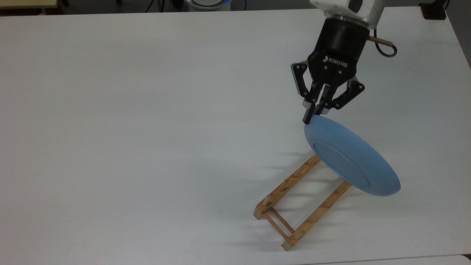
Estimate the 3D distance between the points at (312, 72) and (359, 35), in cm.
8.9
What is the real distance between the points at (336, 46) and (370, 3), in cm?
7.6
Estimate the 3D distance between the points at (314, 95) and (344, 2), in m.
0.16
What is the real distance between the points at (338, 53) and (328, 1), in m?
0.08
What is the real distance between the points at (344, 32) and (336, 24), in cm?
1.9
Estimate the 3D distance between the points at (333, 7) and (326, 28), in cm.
3.9
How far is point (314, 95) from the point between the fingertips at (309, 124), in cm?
5.4
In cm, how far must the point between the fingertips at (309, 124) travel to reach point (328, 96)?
5.9
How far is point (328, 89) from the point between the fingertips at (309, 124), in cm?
6.8
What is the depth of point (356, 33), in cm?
50.9
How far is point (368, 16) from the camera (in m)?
0.50
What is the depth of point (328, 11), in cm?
53.6
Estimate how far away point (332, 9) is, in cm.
51.4
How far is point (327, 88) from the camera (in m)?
0.56
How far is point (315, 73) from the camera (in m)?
0.55
